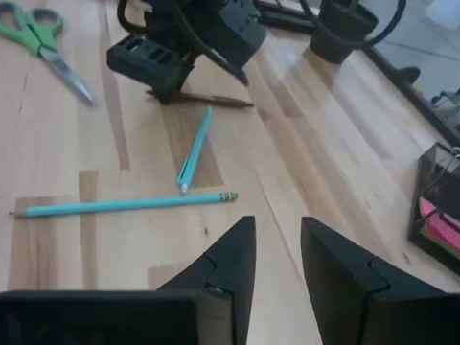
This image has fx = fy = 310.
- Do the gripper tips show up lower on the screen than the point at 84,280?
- No.
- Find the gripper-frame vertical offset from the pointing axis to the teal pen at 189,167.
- It's 5.0 centimeters down.
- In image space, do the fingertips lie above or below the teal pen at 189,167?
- In the photo, the fingertips are below the teal pen at 189,167.
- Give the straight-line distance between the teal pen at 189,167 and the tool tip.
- Around 22.3 centimeters to the teal pen at 189,167.
